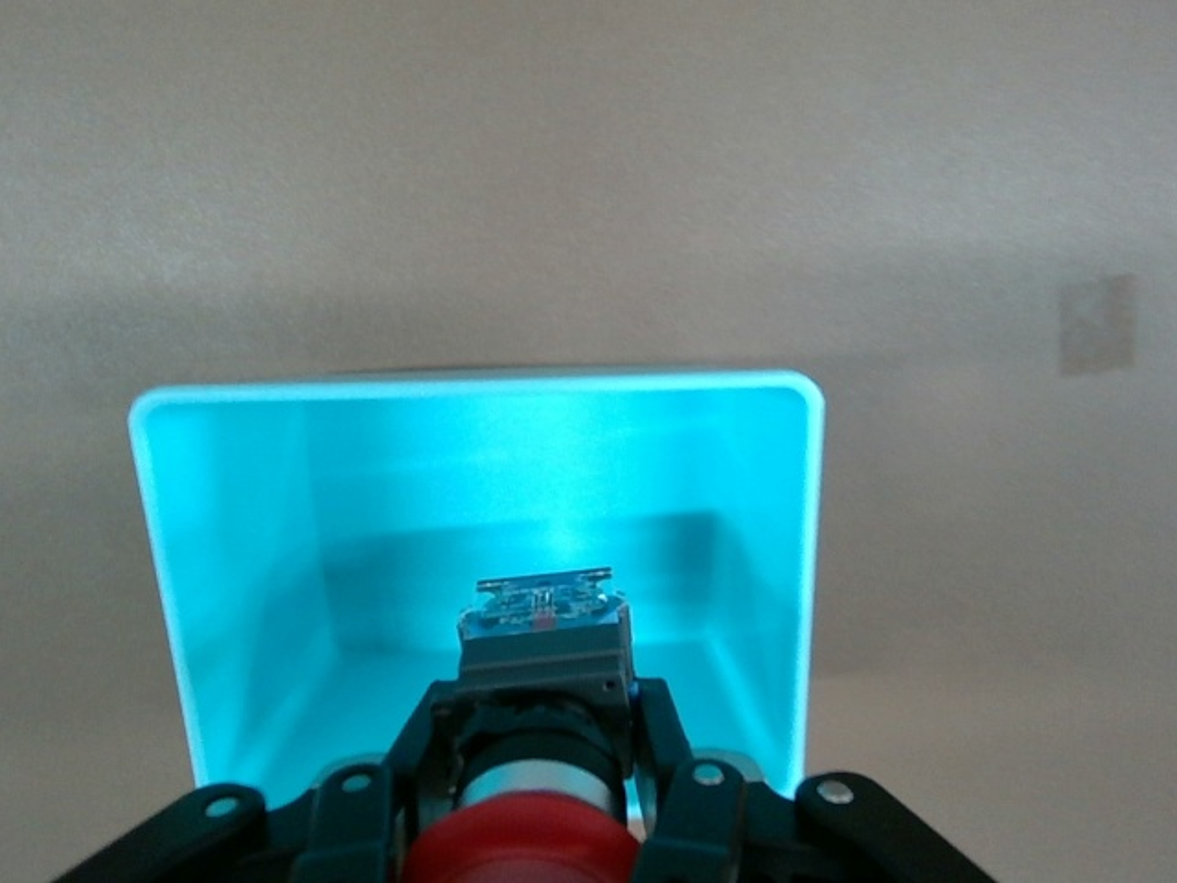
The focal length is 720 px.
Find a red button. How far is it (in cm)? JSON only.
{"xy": [530, 852], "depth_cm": 9.7}
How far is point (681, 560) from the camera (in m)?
0.24
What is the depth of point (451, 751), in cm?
14.3
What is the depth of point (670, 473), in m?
0.23
